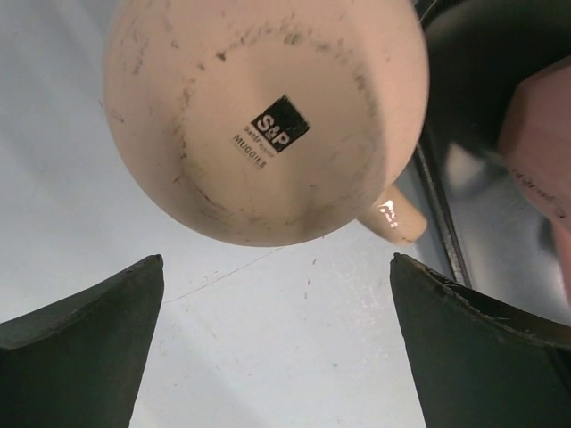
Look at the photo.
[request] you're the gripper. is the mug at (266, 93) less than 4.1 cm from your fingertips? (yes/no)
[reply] No.
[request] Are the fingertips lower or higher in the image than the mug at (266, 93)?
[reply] Lower.
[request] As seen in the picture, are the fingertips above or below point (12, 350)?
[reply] Above.
